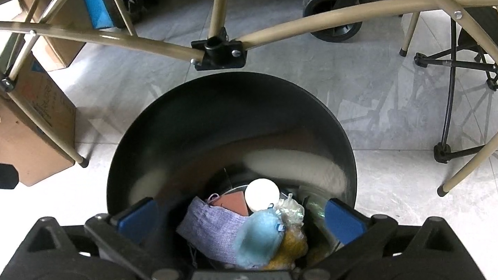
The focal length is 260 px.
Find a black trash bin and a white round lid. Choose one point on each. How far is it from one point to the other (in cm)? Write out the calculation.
Black trash bin: pixel (231, 111), depth ~ 29.5 cm
White round lid: pixel (262, 194), depth ~ 43.5 cm
Difference in the image plane ~ 13.5 cm
Depth difference = 43.5 - 29.5 = 14.0 cm
Distance = sqrt(difference in the image plane**2 + depth difference**2) = sqrt(13.5**2 + 14.0**2) = 19.4 cm
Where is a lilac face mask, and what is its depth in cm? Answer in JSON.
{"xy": [207, 227], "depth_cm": 36.0}
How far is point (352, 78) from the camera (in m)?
0.594
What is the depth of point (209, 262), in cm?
35.0
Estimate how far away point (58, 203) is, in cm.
50.5
